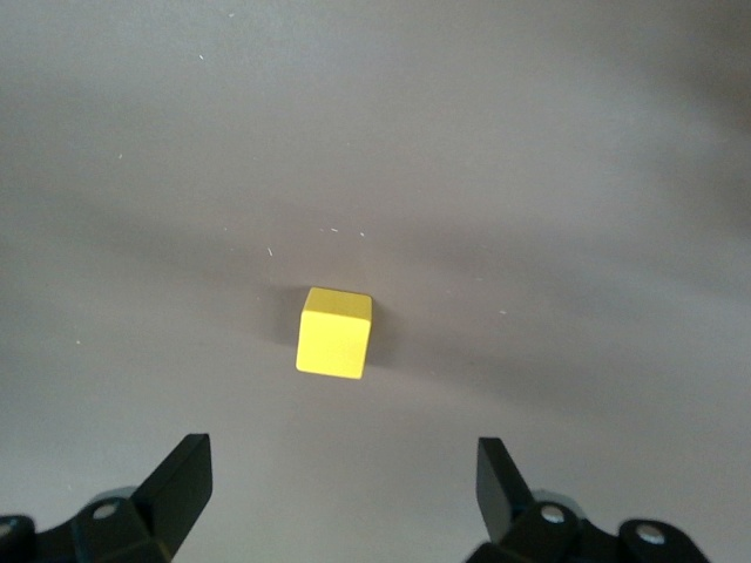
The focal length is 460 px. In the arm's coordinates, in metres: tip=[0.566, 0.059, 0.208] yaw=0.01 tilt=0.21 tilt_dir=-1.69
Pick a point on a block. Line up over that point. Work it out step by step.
Block: at (337, 317)
Spot straight below the gripper: (368, 274)
Error right in the image ≈ -0.021 m
Error up in the image ≈ -0.017 m
Image right, in the arm's axes = (cos(yaw), sin(yaw)) = (cos(0.01), sin(0.01)) = (1.000, 0.010)
Image up, in the arm's axes = (-sin(yaw), cos(yaw)) = (-0.010, 1.000)
Move = error right * image right + error up * image up = -0.021 * (1.000, 0.010) + (-0.017) * (-0.010, 1.000) = (-0.021, -0.017) m
New position = tip + move = (0.566, 0.059) + (-0.021, -0.017) = (0.545, 0.042) m
Distance to move = sqrt((-0.021)^2 + (-0.017)^2) = 0.027 m
Already lined up (within 0.02 m)? 0.027 >= 0.02, so no
